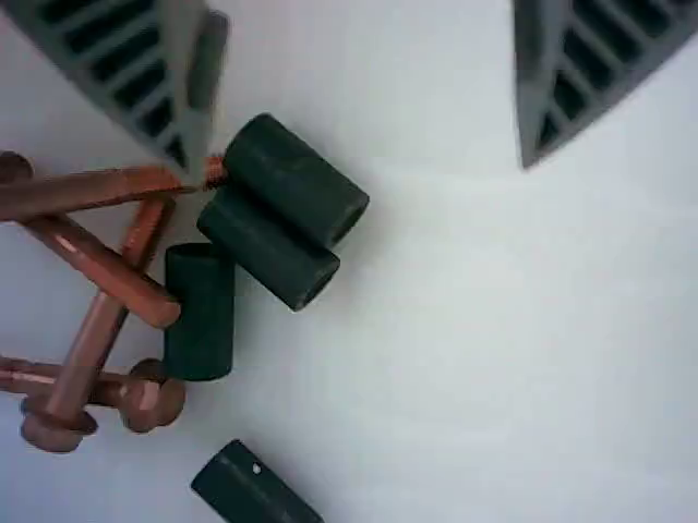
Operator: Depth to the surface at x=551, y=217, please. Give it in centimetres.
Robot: 18.1 cm
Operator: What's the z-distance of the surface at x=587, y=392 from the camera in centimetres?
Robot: 18.5 cm
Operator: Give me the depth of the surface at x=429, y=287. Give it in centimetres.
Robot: 18.5 cm
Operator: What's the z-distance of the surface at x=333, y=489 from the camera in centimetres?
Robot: 19.1 cm
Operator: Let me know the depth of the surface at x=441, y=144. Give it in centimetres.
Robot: 18.1 cm
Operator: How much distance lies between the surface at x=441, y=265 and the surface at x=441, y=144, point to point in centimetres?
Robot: 4.4 cm
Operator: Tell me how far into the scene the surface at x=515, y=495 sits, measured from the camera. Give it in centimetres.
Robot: 18.8 cm
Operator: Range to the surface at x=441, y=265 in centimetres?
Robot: 18.4 cm
